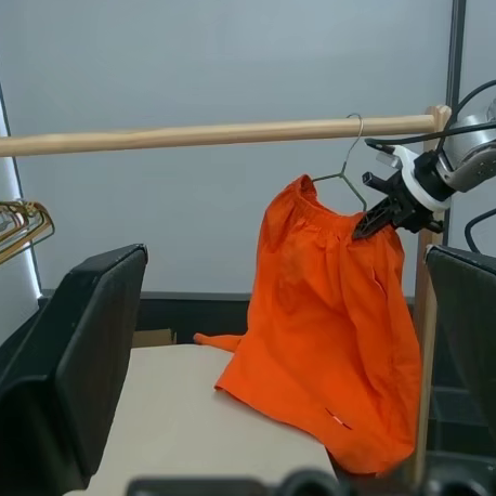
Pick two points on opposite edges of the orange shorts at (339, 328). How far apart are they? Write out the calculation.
Real span ≈ 26.1 cm
Edges: (281, 423), (398, 235)
Apparent span = sqrt((398 - 281)^2 + (423 - 235)^2) = 221 px
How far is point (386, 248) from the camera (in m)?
0.52
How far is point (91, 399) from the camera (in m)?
0.07
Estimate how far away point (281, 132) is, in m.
0.55
